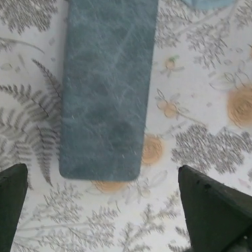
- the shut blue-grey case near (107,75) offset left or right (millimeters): 3 to the right
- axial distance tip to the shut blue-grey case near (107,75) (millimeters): 79
